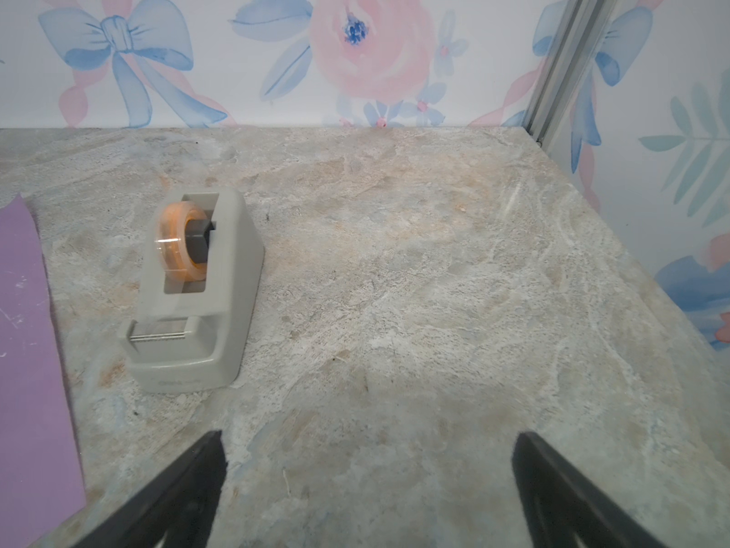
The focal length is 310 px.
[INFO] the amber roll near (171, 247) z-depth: 0.170 m
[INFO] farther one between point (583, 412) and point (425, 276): point (425, 276)
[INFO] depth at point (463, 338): 0.203 m
